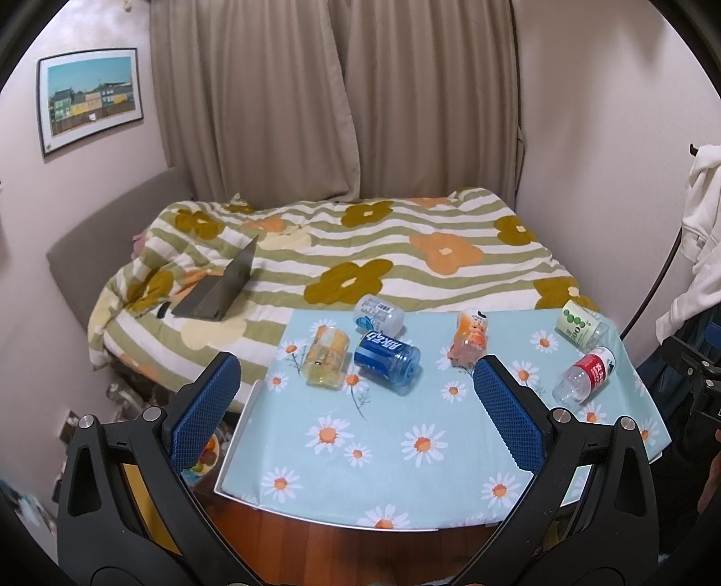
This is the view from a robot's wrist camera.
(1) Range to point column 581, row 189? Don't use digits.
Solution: eighty-four centimetres
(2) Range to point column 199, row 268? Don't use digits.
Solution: one hundred eight centimetres
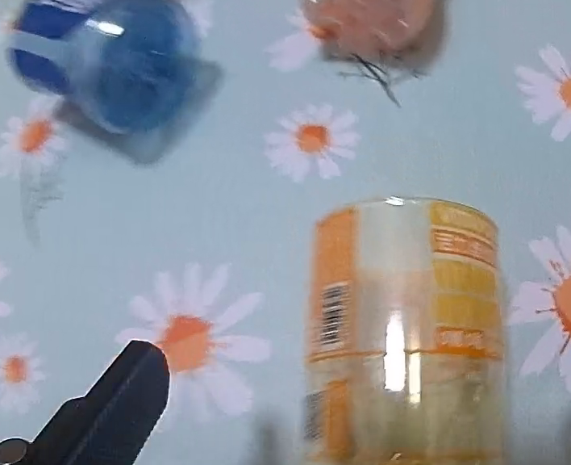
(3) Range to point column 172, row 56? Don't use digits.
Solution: twenty-two centimetres
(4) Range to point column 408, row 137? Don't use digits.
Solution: twenty-one centimetres
